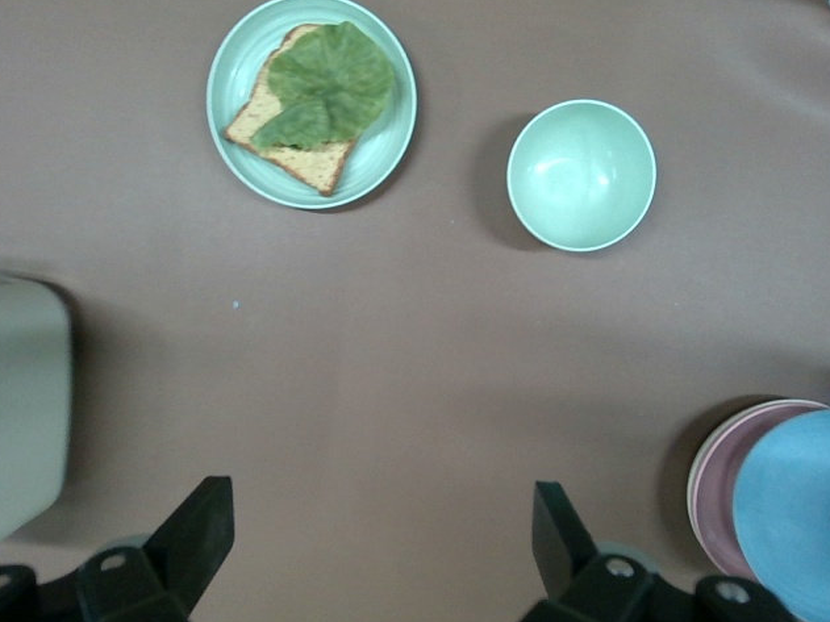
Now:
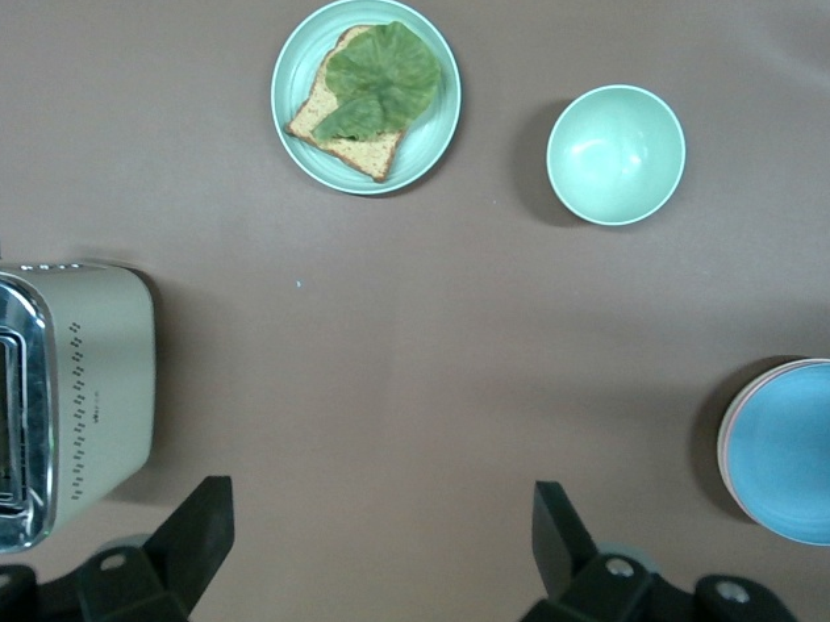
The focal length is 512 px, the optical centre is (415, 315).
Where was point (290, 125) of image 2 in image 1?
[227, 130]
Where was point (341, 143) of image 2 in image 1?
[284, 152]
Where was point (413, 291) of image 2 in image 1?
[361, 316]
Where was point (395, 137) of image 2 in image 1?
[344, 147]
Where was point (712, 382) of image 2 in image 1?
[682, 421]
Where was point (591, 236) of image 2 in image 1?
[555, 261]
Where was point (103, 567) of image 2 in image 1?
on the gripper
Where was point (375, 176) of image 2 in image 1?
[321, 189]
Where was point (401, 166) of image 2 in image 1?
[351, 179]
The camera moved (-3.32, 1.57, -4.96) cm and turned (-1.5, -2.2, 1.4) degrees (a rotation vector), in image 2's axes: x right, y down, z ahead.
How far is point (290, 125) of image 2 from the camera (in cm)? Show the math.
Same point in image 1: (227, 130)
Lens distortion: small
Corrected for the turn = (227, 130) rotated by (1.5, 2.2, -1.4) degrees = (243, 122)
Shift in x = 243 - 290 = -47 px
Pixels from centre = 243 - 415 = -172 px
Depth = (focal length * move right - pixels from centre * move ahead) / shift = (512 * (-3.32) - (-172) * (-4.96)) / (-47) = (-1699.84 - 853.12) / (-47) = -2552.96 / (-47) = 54.3 cm
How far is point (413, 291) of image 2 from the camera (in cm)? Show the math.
Same point in image 1: (361, 316)
Lens distortion: small
Corrected for the turn = (361, 316) rotated by (1.5, 2.2, -1.4) degrees = (381, 304)
Shift in x = 381 - 413 = -32 px
Pixels from centre = 381 - 415 = -34 px
Depth = (focal length * move right - pixels from centre * move ahead) / shift = (512 * (-3.32) - (-34) * (-4.96)) / (-32) = (-1699.84 - 168.64) / (-32) = -1868.48 / (-32) = 58.4 cm
